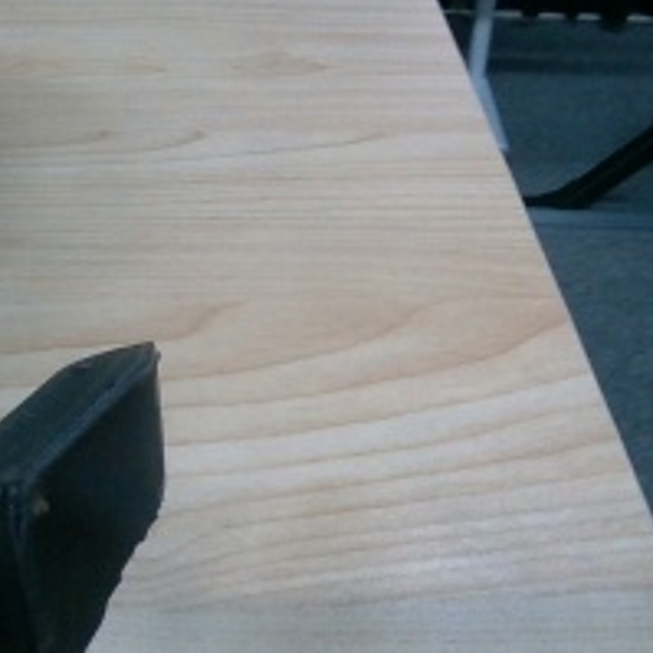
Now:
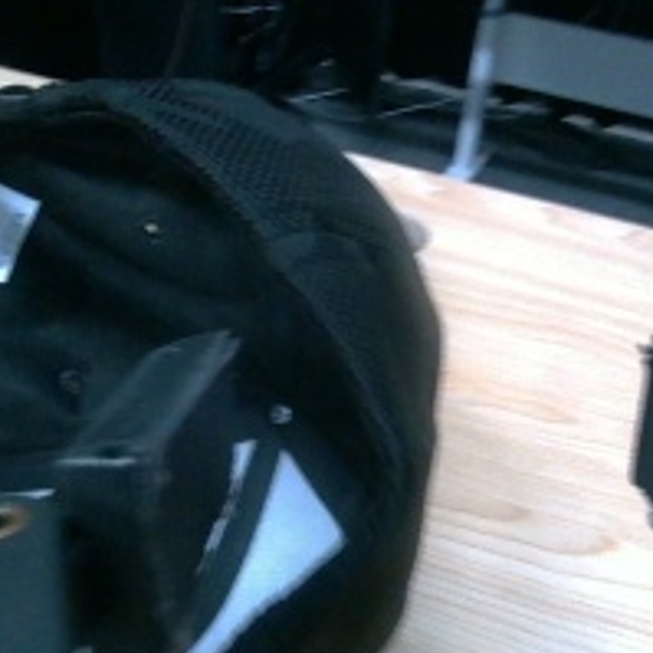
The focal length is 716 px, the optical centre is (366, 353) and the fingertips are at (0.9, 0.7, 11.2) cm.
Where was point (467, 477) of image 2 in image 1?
[43, 123]
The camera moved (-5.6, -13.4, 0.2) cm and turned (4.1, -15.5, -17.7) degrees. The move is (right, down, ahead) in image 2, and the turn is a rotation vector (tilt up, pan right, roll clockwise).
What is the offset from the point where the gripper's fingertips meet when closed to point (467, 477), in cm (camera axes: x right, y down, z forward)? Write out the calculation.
In image 1: (43, 123)
Lens distortion: small
Corrected for the turn = (43, 123) rotated by (-4.1, 15.5, 17.7) degrees = (325, 140)
Disparity in y = 140 - 477 = -337 px
Pixels from centre = 140 - 353 = -213 px
Depth = (focal length * move down - pixels from centre * move ahead) / disparity = (716 * (-13.4) - (-213) * 0.2) / (-337) = (-9594.4 - (-42.6)) / (-337) = -9551.8 / (-337) = 28.3 cm
Right of the camera = (x - centre x) * depth / focal length = (467 - 366) * 28.3 / 716 = 4.0 cm
Down from the camera = (y - centre y) * depth / focal length = (477 - 353) * 28.3 / 716 = 4.9 cm
From the fingertips = (right, down, depth) - fingertips = (4.0, 4.9, 28.3) - (0.9, 0.7, 11.2) = (3.1, 4.2, 17.1) cm
If I closed now, would that point be between the fingertips? no
